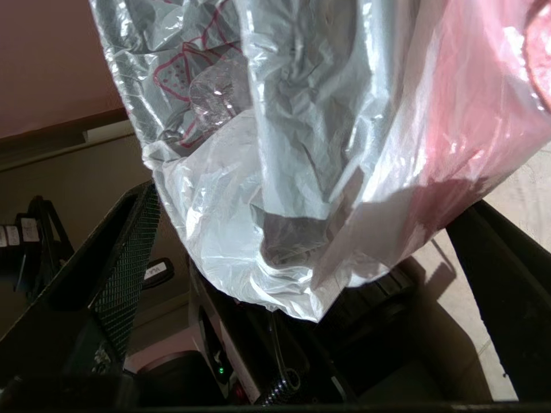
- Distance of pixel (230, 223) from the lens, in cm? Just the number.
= 17.1
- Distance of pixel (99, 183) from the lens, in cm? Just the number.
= 134.8
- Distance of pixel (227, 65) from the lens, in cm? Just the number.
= 29.4
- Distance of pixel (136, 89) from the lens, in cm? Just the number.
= 28.2
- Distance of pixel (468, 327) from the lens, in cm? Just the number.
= 43.6
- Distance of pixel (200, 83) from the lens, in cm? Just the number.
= 28.6
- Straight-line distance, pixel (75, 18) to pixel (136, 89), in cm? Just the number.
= 38.2
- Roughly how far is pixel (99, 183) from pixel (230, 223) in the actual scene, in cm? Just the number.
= 133.8
